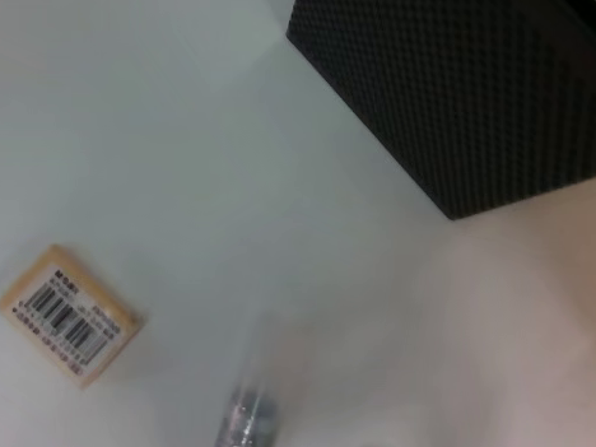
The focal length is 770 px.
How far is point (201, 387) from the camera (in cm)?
20.3
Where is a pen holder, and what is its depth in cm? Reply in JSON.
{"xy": [478, 32], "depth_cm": 12.9}
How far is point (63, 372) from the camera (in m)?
0.203
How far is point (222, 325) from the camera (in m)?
0.206
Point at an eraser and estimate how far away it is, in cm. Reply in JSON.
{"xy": [69, 313], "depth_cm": 20.1}
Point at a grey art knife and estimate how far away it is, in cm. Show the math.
Pixel: (243, 441)
Edge pixels: (232, 394), (284, 414)
Span in pixels = √((284 − 232)² + (414 − 394)²) = 56 px
Physical span ≈ 1.5 cm
Distance from the camera = focal length × physical span ÷ span in pixels = 770 × 1.5 ÷ 56 = 20.6 cm
